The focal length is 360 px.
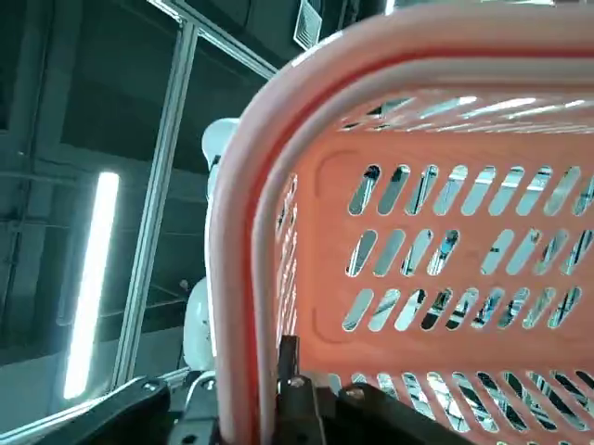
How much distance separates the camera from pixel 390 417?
0.09m

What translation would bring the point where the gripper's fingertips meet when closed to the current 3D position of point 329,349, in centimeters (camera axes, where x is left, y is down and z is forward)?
(-3.0, 3.1, 9.0)

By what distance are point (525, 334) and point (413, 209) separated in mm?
117

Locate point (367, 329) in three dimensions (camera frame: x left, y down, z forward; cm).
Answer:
(-4.8, 7.4, 25.1)

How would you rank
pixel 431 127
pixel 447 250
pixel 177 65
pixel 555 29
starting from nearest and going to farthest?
pixel 555 29, pixel 431 127, pixel 447 250, pixel 177 65

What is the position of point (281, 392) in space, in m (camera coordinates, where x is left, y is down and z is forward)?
(0.005, 0.049, 0.104)

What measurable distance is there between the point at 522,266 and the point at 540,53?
0.21 metres

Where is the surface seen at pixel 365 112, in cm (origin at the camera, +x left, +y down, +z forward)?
(-1.6, -2.6, 8.3)

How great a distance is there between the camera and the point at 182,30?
914 mm

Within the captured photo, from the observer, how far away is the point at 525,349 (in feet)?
0.79

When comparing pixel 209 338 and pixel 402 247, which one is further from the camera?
pixel 209 338

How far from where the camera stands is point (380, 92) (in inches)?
3.05

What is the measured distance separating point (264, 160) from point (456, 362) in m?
0.23

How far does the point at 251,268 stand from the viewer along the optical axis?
83 millimetres

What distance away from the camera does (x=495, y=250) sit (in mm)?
244

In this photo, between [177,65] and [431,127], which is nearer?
[431,127]

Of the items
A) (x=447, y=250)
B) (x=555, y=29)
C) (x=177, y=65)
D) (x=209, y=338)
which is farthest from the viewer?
(x=177, y=65)

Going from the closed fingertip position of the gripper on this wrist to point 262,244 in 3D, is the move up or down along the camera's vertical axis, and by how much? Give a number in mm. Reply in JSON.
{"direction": "up", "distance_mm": 50}

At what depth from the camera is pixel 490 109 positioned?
0.436 ft

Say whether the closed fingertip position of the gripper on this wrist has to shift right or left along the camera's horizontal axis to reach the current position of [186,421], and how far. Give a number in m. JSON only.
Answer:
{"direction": "left", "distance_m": 0.018}

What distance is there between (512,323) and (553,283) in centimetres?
3.8

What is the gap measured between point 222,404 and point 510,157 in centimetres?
22.4

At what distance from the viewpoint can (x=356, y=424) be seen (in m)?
0.10

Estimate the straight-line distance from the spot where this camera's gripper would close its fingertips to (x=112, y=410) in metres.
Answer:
0.07

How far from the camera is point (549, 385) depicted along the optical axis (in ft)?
0.72

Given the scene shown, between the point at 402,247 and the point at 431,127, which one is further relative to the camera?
the point at 402,247
